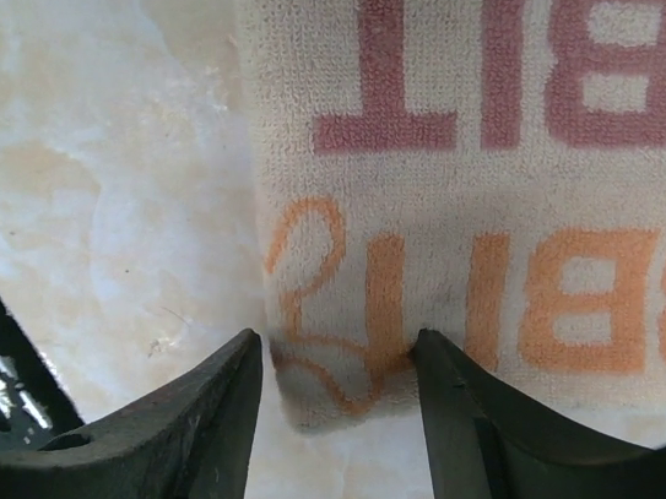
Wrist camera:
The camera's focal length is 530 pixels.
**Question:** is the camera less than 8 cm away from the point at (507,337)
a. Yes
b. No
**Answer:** b

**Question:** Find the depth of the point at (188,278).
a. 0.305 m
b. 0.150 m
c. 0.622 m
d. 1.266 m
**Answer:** b

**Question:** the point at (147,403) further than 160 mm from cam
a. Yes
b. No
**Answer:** b

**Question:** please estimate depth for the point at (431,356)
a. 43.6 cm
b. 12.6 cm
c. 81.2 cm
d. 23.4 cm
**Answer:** b

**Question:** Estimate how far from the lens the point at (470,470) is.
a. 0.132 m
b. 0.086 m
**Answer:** b

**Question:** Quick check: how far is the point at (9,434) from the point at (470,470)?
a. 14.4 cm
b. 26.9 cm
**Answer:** a

